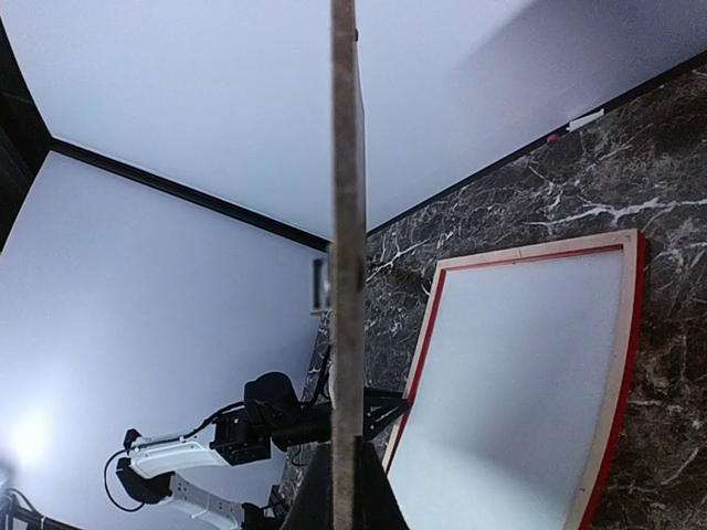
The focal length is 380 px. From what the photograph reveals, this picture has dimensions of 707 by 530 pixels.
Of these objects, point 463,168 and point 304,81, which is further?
point 463,168

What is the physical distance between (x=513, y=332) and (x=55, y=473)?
109.0 centimetres

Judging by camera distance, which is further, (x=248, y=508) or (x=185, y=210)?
(x=185, y=210)

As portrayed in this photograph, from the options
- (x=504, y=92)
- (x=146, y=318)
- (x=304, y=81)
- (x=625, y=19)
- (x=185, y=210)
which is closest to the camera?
(x=625, y=19)

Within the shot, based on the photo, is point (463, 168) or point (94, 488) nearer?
point (463, 168)

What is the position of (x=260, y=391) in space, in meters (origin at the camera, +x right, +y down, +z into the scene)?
(-0.111, 0.168, 0.480)

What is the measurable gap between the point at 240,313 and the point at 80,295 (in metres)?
0.446

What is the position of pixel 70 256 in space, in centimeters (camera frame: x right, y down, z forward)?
(-72.5, -2.4, 82.5)

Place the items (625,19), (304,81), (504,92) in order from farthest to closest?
(304,81) → (504,92) → (625,19)

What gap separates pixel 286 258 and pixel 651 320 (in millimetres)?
943

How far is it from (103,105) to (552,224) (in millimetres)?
870

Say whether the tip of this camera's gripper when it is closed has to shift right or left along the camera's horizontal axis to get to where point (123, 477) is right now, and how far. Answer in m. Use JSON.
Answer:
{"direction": "left", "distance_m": 0.368}

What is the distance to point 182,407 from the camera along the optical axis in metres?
0.877

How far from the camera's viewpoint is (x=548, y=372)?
354mm

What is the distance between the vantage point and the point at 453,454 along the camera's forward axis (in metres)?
0.431

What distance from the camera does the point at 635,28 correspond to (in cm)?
27.1

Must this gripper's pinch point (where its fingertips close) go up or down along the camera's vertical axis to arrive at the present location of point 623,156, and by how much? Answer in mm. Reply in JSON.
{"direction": "up", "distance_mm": 175}

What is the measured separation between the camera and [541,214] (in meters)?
0.437

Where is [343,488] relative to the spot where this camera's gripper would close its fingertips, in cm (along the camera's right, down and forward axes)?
(0.0, -0.8, -2.8)

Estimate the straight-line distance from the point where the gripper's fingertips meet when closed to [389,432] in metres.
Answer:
0.522

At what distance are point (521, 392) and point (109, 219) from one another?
1019 millimetres

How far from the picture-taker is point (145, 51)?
0.496 metres

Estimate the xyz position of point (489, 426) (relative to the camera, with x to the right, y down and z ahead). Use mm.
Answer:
(173, 190, 397)

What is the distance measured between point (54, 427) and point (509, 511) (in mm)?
1013

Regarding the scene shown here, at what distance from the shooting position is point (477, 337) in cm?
47.8

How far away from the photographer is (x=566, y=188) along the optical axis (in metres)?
0.408

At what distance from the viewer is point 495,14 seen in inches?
13.22
